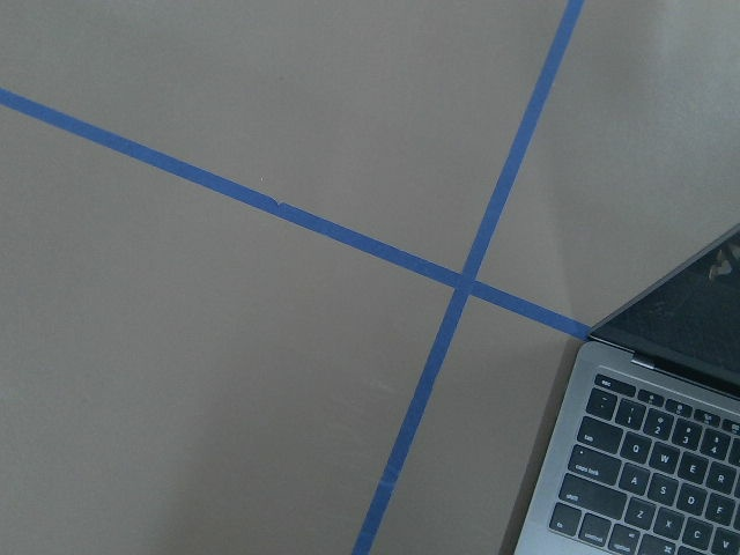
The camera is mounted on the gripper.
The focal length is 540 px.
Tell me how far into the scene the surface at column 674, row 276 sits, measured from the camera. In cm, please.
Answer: I'd estimate 26.8 cm.
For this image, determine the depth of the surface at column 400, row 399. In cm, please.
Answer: Looks like 34.5 cm.
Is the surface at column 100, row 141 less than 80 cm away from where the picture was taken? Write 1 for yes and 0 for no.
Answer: 1
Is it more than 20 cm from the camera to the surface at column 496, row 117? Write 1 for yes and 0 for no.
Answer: 1
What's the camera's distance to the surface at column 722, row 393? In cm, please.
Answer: About 34.4 cm.
